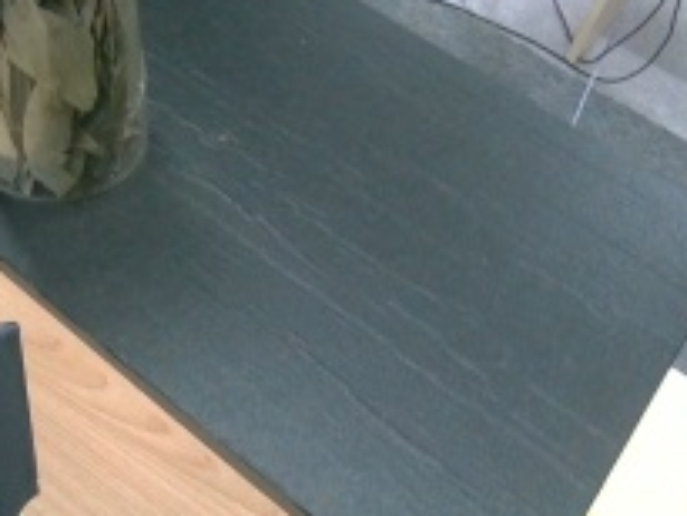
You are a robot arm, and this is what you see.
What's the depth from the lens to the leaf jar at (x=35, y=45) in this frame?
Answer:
0.211 meters
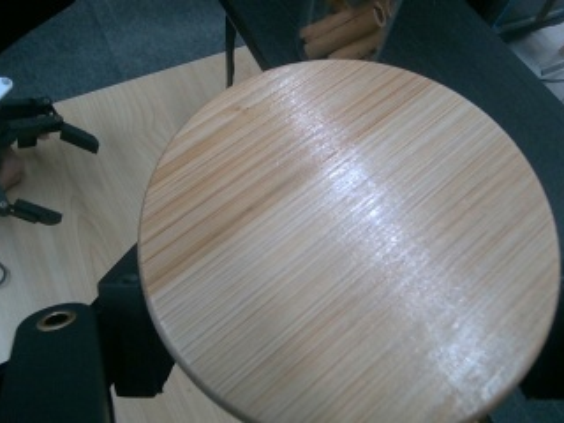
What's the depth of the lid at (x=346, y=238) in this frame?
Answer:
0.068 meters
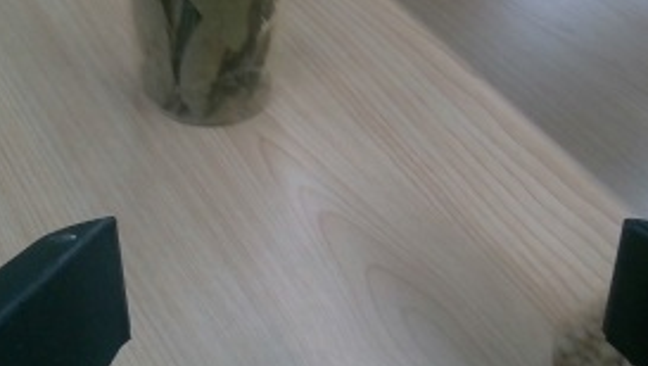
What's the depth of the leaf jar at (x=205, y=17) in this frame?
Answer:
0.207 meters
